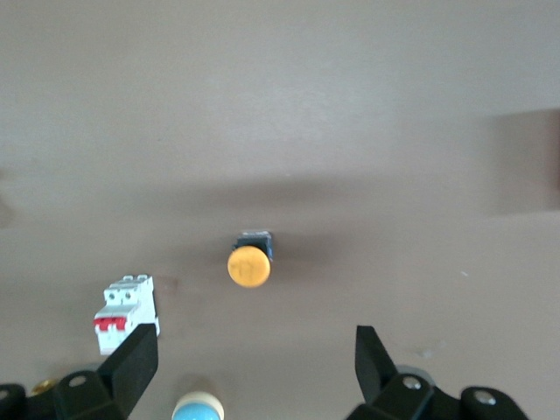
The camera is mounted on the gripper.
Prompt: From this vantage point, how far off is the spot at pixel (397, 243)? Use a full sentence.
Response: Measured from the camera, the spot at pixel (397, 243) is 389 mm away.

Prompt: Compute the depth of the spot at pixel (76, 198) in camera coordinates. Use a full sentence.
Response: The camera is separated from the spot at pixel (76, 198) by 384 mm.

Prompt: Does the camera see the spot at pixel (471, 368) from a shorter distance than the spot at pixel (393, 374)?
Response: No

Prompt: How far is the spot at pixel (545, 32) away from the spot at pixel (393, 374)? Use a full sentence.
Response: The spot at pixel (393, 374) lies at a distance from the spot at pixel (545, 32) of about 410 mm.

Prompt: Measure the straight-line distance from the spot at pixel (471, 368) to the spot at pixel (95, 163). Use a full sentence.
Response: The distance separating the spot at pixel (471, 368) and the spot at pixel (95, 163) is roughly 509 mm.

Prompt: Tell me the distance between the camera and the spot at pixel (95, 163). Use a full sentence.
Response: The spot at pixel (95, 163) is at a depth of 377 mm.

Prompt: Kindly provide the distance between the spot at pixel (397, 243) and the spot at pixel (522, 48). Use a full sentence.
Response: From the spot at pixel (397, 243) to the spot at pixel (522, 48) it is 243 mm.

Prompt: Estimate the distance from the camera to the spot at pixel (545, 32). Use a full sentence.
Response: From the lens, the spot at pixel (545, 32) is about 349 mm away.

